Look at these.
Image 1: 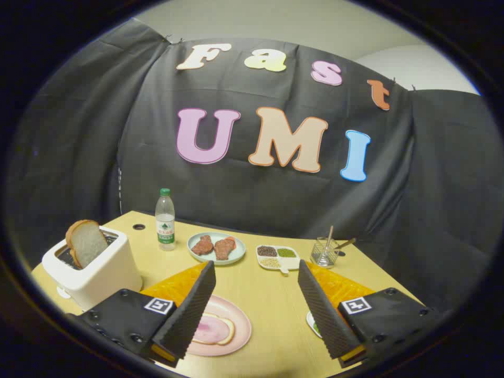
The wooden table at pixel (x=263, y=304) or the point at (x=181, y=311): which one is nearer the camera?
The point at (x=181, y=311) sits closer.
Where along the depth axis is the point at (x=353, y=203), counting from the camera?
Its depth is about 0.837 m.
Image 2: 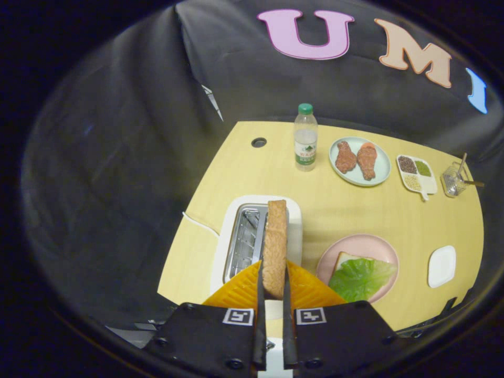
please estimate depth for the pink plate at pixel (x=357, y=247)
Around 0.320 m.
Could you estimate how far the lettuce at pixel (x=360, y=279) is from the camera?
0.263 m, roughly.
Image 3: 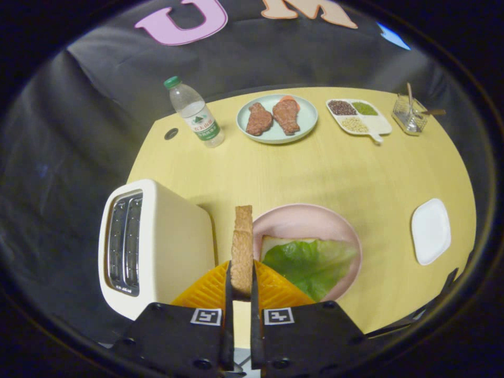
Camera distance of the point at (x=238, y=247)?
The point at (x=238, y=247) sits about 0.122 m away.
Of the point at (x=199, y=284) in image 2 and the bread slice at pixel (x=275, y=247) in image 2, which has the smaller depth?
The bread slice at pixel (x=275, y=247) in image 2.
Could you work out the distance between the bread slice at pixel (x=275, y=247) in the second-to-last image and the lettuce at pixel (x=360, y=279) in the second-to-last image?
~0.305 m
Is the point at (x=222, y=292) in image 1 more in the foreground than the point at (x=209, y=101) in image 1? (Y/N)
Y
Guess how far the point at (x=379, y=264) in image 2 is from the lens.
The depth is 0.268 m.
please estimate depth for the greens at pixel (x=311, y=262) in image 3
0.223 m.
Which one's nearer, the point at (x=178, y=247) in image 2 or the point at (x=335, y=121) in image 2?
the point at (x=178, y=247) in image 2
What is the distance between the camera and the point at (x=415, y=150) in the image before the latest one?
Close to 0.451 m.
